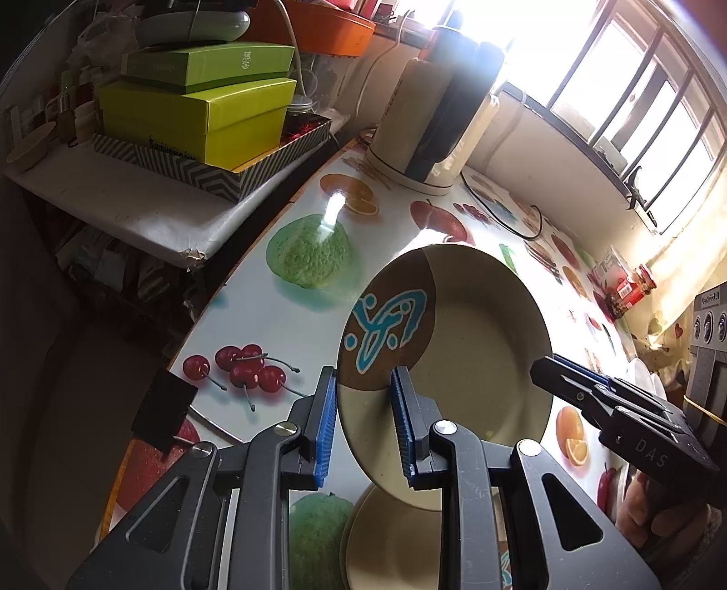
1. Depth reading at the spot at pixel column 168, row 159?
Roughly 21.5 cm.
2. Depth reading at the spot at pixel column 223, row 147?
Roughly 22.9 cm.
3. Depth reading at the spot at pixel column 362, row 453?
Roughly 10.7 cm.
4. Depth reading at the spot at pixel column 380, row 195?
Roughly 32.4 cm.
